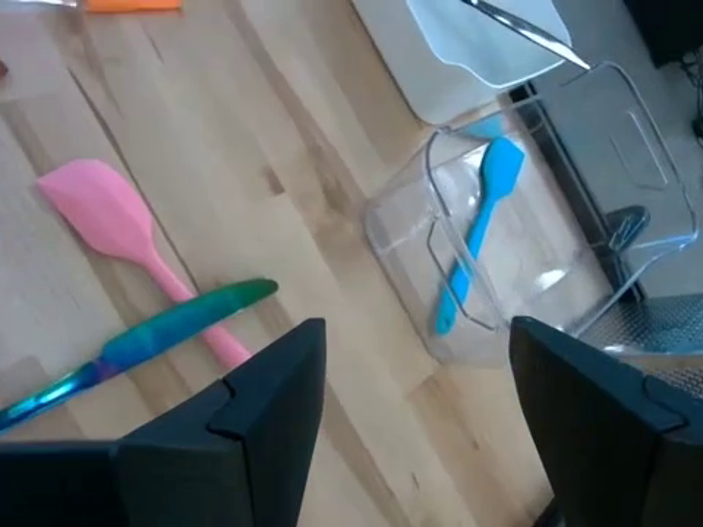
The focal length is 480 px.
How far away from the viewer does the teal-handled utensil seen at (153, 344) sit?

28 cm

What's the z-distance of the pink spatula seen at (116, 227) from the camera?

29 cm

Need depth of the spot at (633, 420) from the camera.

6 cm

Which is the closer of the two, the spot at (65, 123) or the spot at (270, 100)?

the spot at (65, 123)

